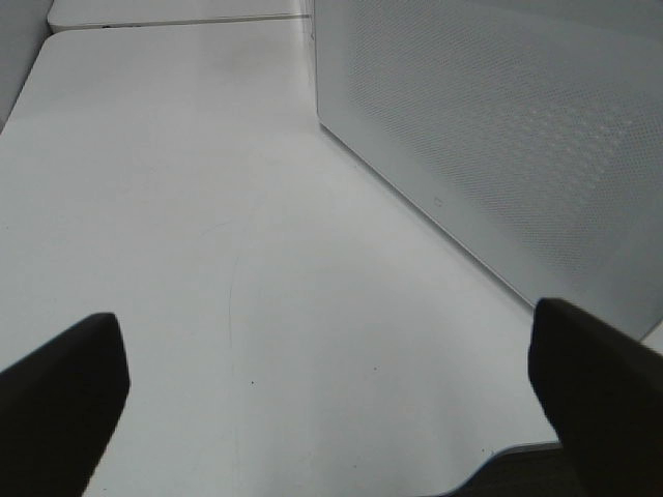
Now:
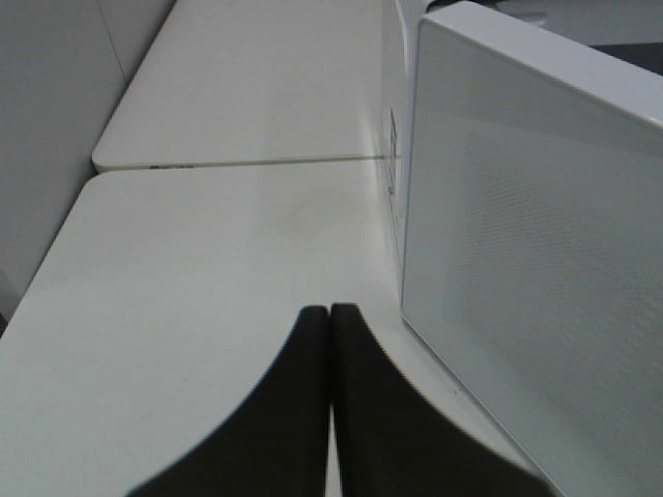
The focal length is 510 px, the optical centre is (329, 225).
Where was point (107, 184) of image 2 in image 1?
[65, 41]
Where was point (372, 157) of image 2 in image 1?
[299, 16]
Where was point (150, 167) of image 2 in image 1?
[102, 26]
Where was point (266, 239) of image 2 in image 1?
[210, 79]
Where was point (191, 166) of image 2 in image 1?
[139, 25]
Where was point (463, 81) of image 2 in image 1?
out of view
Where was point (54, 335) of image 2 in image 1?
[39, 148]
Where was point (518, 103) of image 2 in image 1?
out of view
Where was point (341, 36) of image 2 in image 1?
out of view
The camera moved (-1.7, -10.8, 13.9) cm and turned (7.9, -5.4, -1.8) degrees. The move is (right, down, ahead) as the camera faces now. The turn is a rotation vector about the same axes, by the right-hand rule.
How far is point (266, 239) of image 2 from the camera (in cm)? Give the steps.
In image 1: (210, 79)
Lens distortion: small
Without the rotation = (210, 79) rotated by (-7.9, 5.4, 1.8) degrees = (266, 152)
Shift in y = 152 - 239 = -87 px
Pixels from centre = 152 - 225 = -73 px
Depth = (focal length * move down - pixels from centre * move ahead) / shift = (510 * (-10.8) - (-73) * 13.9) / (-87) = (-5508 - (-1014.7)) / (-87) = -4493.3 / (-87) = 51.6 cm
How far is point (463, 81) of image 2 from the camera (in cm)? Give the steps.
In image 1: out of view, so can't triangulate
Estimated depth: about 25.1 cm
